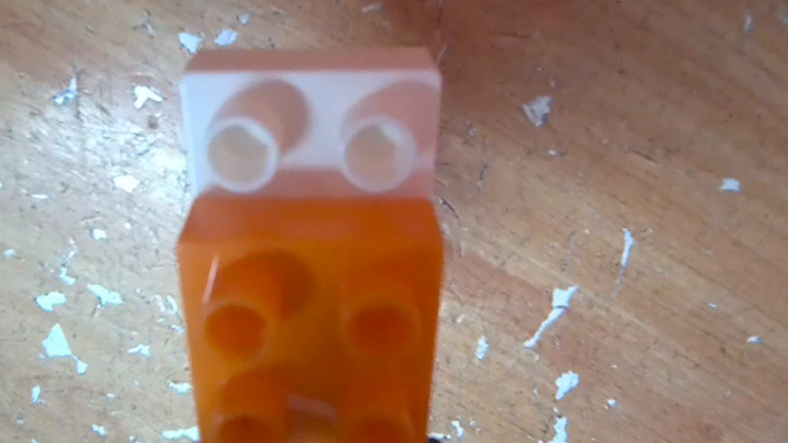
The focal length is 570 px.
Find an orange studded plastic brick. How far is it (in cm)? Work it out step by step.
Position in the image: (301, 411)
Edge pixels: (197, 405), (428, 408)
Apparent size = sqrt((428 - 197)^2 + (408 - 405)^2) = 231 px
True size ≈ 3.1 cm
Distance from the camera = focal length * true size / apparent size = 570 * 3.1 / 231 = 7.6 cm
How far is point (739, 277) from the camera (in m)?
0.145
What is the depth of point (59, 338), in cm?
16.5
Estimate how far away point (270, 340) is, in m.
0.070
